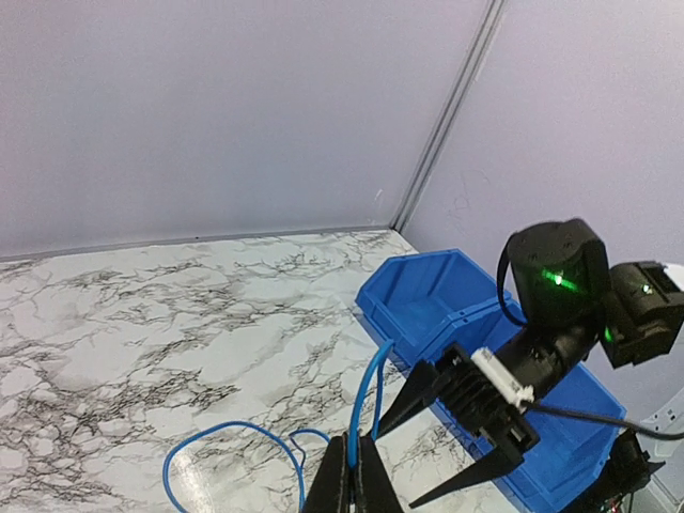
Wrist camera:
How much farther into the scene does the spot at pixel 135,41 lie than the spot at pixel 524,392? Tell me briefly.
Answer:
Something like 0.155 m.
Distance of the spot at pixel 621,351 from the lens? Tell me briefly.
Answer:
0.221 m, roughly.
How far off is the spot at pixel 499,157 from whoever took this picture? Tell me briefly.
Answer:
Close to 0.752 m.
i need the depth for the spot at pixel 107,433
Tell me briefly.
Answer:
0.308 m from the camera.
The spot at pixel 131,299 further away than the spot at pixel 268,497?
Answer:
yes
